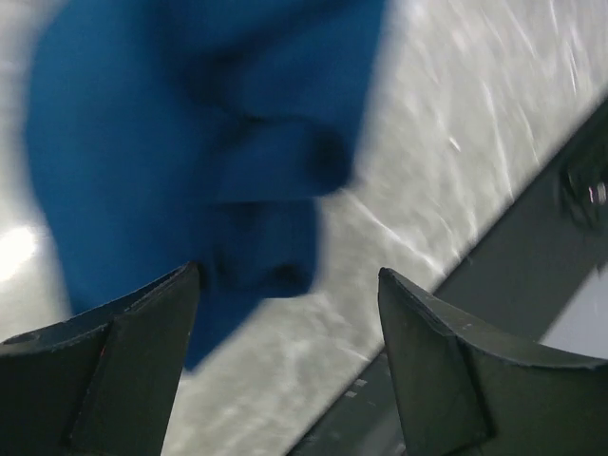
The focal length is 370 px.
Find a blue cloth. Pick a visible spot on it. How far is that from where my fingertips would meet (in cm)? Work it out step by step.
Where the fingertips would meet: at (287, 274), depth ≈ 14.9 cm
Blue cloth: at (191, 125), depth ≈ 22.1 cm
Ahead = object depth - fingertip depth = 22.1 - 14.9 = 7.2 cm
Right of the fingertips ≈ -6.1 cm
Down from the fingertips ≈ -8.0 cm
Straight-line distance = √(ahead² + right² + down²) = √(7.2² + (-6.1)² + (-8.0)²) = 12.4 cm
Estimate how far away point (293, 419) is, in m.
0.260
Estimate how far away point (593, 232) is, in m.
0.347
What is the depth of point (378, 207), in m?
0.270
